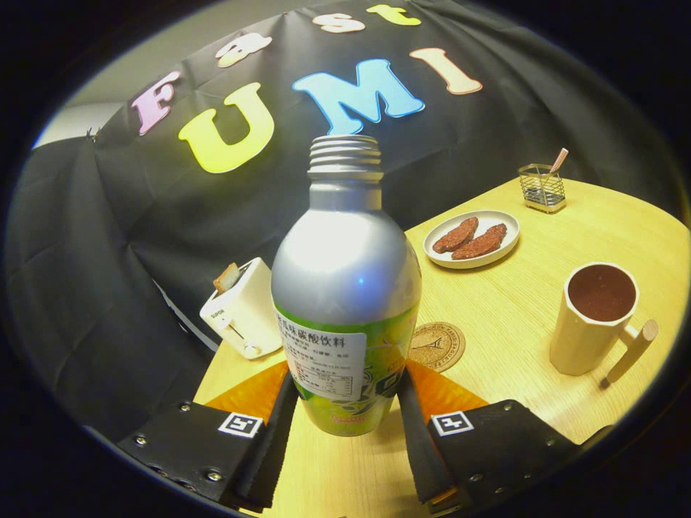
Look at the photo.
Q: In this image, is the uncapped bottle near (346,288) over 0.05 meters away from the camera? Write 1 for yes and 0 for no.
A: 1
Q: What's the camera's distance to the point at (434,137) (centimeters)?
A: Estimated at 57.7 centimeters.
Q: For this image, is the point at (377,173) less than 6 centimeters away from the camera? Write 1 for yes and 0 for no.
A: 0
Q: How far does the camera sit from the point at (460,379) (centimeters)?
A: Close to 21.0 centimeters.
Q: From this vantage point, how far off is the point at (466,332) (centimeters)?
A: Approximately 26.4 centimeters.
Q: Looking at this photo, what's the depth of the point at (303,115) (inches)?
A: Maybe 20.7 inches.
